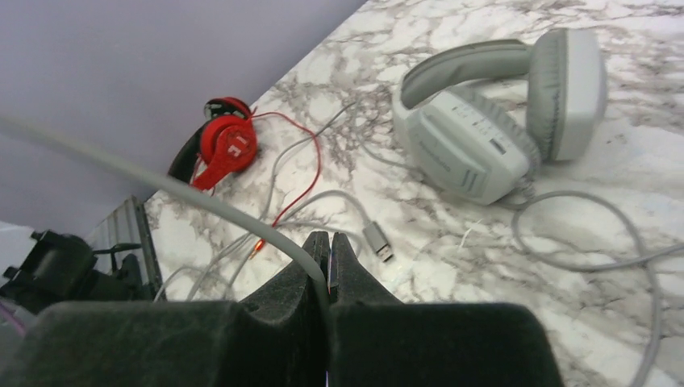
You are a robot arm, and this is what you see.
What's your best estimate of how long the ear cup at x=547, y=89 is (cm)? Approx. 10.7 centimetres
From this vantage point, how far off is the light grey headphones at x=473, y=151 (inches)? Approx. 10.7 inches
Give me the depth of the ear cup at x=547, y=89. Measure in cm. Approx. 25.5 centimetres
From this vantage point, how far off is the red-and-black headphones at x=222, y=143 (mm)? Approx. 512 millimetres
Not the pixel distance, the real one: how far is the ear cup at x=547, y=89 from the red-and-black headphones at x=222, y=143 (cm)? Approx. 41.6 centimetres
